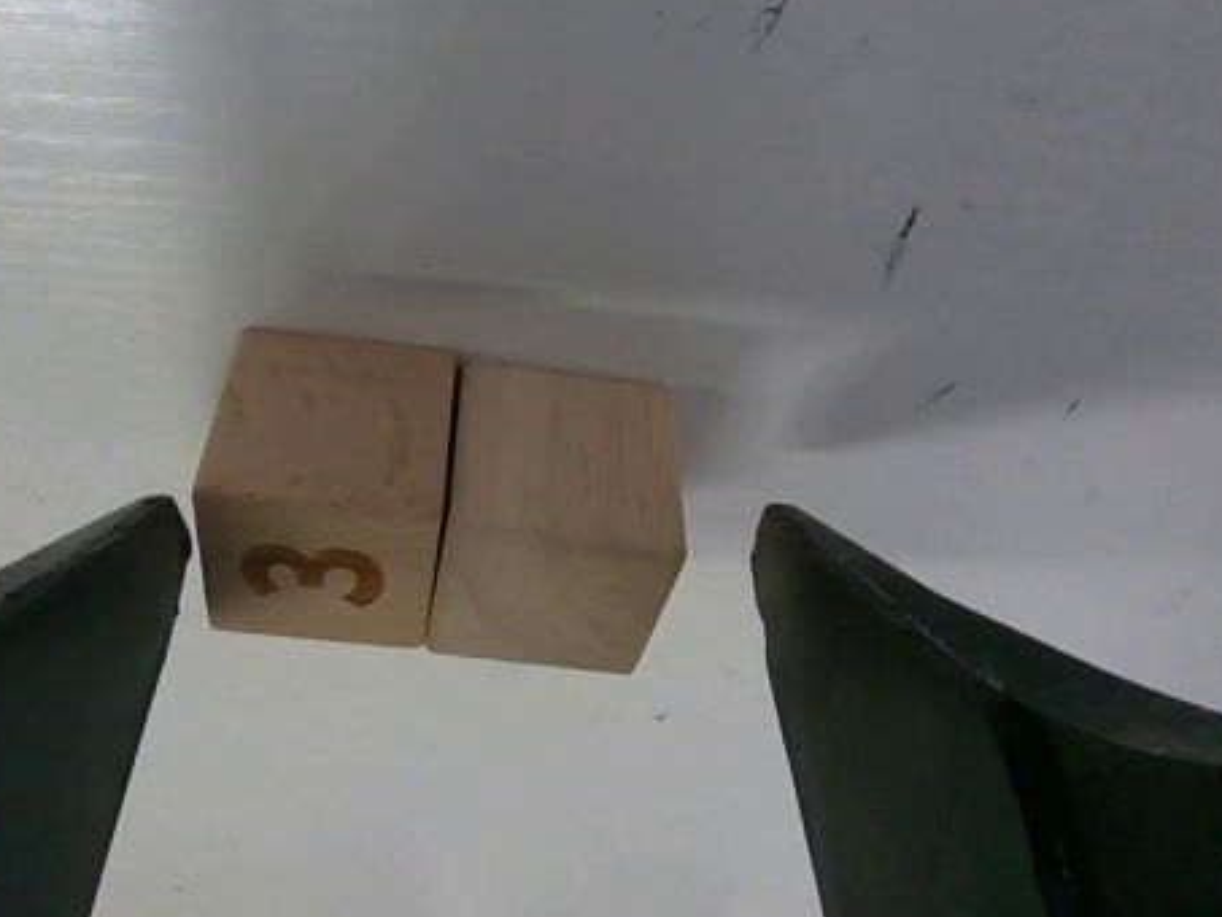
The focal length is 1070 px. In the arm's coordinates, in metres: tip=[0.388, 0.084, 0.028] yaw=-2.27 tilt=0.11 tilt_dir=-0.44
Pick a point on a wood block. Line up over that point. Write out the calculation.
Wood block: pixel (562, 562)
Spot straight below the gripper: (463, 525)
Error right in the picture ~ 0.014 m
Error up in the picture ~ 0.010 m, after correcting for the viewing angle (in raw pixels, the point is below the landing spot)
Picture right, in the arm's axes = (cos(yaw), sin(yaw)) = (cos(-2.27), sin(-2.27)) = (-0.644, -0.765)
Picture up, in the arm's axes = (-sin(yaw), cos(yaw)) = (0.765, -0.644)
Move = error right * picture right + error up * picture up = 0.014 * (-0.644, -0.765) + 0.010 * (0.765, -0.644) = (-0.001, -0.017) m
Target = tip + move = (0.388, 0.084) + (-0.001, -0.017) = (0.387, 0.067) m
Length of the move = sqrt((-0.001)**2 + (-0.017)**2) = 0.017 m
Lined up before the move (within 0.02 m)? 0.017 < 0.02, so yes
